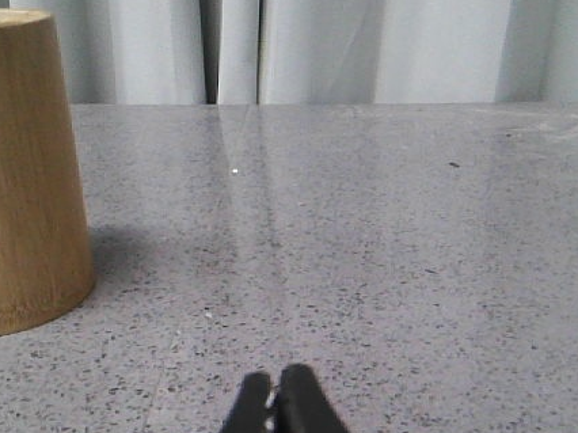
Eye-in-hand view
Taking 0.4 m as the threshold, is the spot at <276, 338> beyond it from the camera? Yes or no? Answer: no
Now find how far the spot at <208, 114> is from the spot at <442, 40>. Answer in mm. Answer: 242 mm
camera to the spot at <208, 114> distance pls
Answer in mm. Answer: 635 mm
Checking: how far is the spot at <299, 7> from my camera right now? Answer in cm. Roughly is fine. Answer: 64 cm
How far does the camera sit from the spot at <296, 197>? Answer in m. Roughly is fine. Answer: 0.44 m
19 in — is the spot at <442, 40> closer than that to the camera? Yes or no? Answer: no
